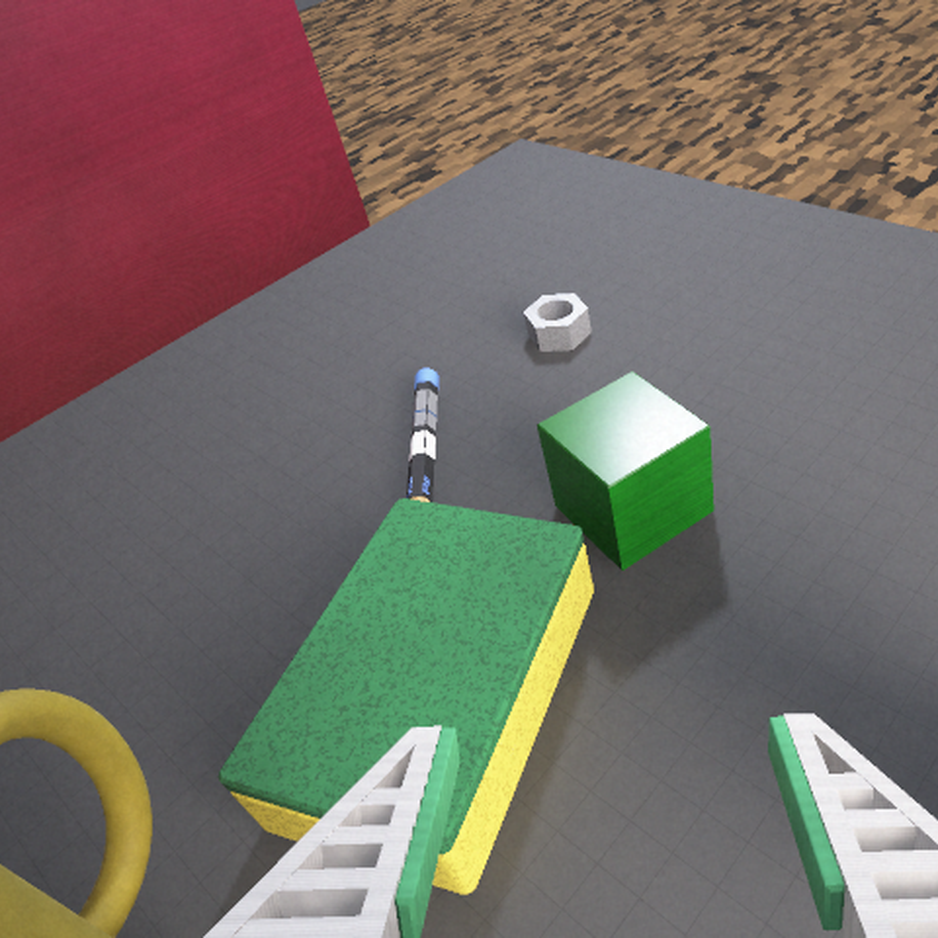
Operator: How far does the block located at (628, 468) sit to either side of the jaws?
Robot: 0.9 cm right.
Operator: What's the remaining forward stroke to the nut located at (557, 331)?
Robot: Around 27.4 cm to go.
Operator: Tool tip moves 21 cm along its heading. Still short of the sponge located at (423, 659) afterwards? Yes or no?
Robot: No
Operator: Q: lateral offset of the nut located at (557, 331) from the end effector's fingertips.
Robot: 1.8 cm left to line up with the nut located at (557, 331).
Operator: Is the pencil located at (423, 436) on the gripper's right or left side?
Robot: Should be left.
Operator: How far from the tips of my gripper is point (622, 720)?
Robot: Around 13.3 cm, I'd say.
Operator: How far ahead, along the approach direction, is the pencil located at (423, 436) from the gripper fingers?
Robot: 22.2 cm or so.
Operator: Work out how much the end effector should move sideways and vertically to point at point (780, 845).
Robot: Move 4.5 cm right and 8.6 cm down.
